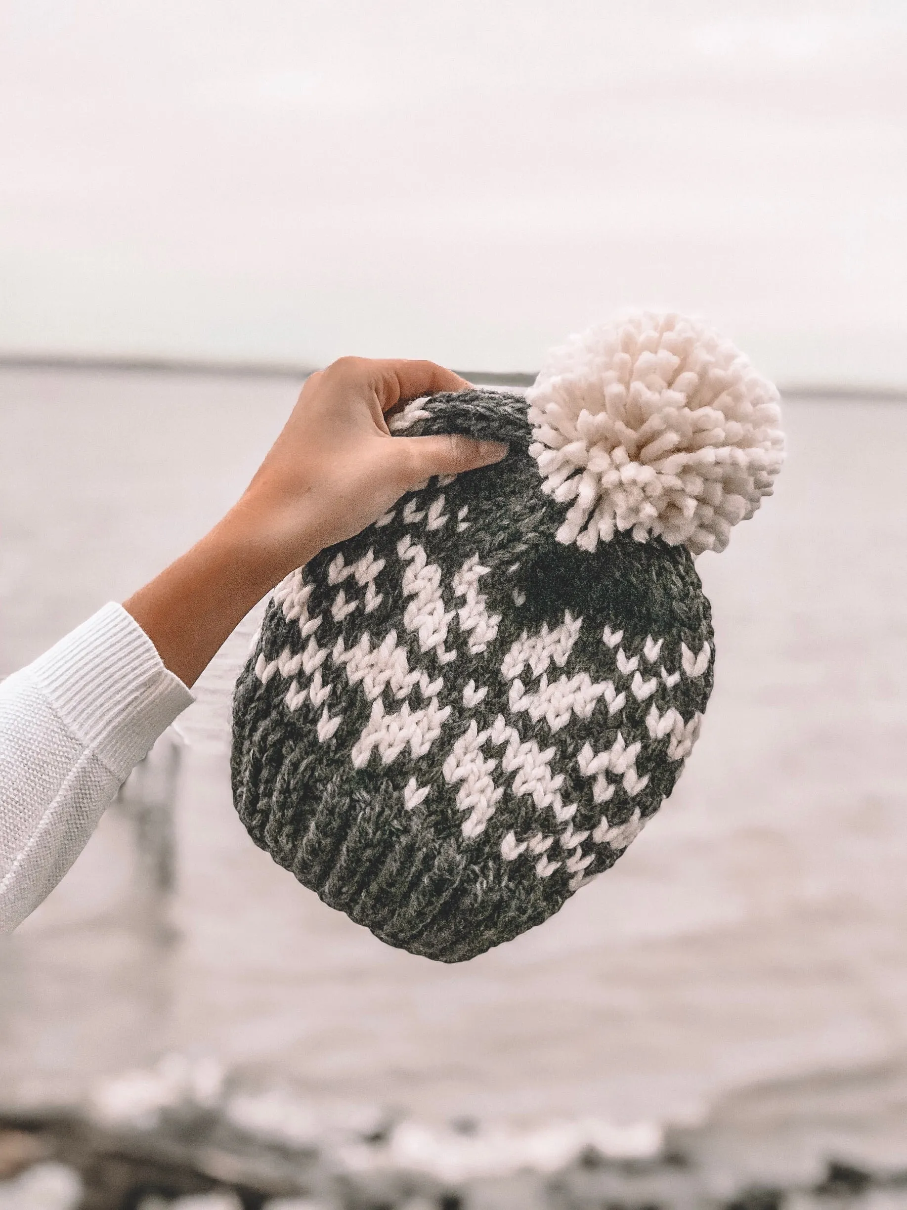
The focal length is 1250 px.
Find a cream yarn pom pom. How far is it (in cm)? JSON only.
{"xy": [653, 433], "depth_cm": 56.1}
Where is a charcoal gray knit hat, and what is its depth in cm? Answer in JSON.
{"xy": [508, 643], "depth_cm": 59.1}
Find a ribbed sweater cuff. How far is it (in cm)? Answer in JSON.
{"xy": [111, 687], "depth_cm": 56.8}
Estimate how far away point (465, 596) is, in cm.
59.1
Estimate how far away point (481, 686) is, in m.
0.59
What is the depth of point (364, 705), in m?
0.60
